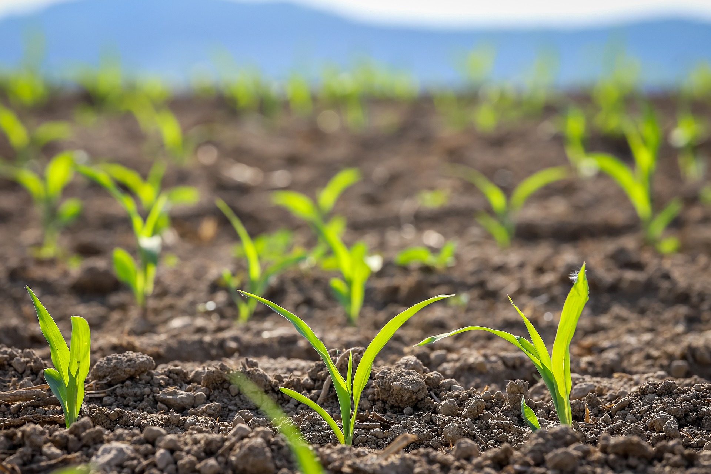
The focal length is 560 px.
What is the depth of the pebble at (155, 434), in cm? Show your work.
Endpoints: (142, 434), (167, 434)
Physical size ≈ 4.8 cm
Size in the image = 167 − 142 = 25 px
Distance from the camera = focal length × physical size ÷ size in the image = 560 × 4.8 ÷ 25 = 107.5 cm
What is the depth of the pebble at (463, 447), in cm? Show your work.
Endpoints: (451, 452), (479, 452)
Physical size ≈ 5.4 cm
Size in the image = 479 − 451 = 28 px
Distance from the camera = focal length × physical size ÷ size in the image = 560 × 5.4 ÷ 28 = 108.0 cm
